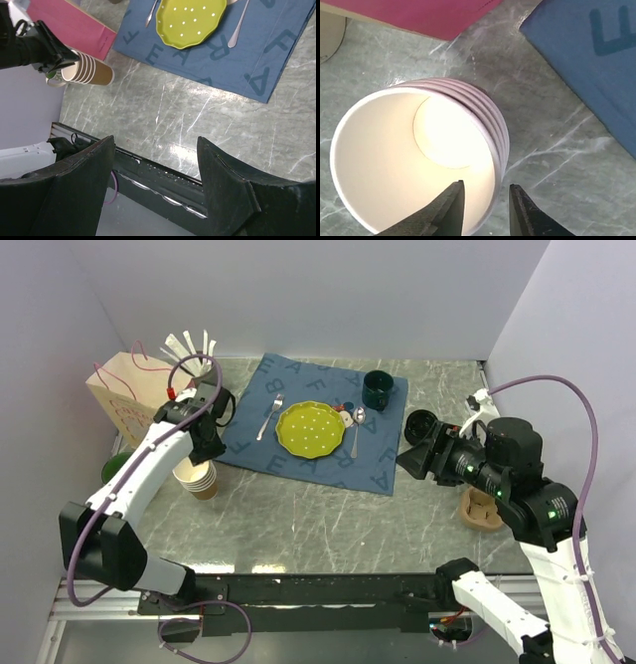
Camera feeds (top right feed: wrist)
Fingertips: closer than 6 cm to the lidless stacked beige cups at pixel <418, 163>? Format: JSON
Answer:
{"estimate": false}
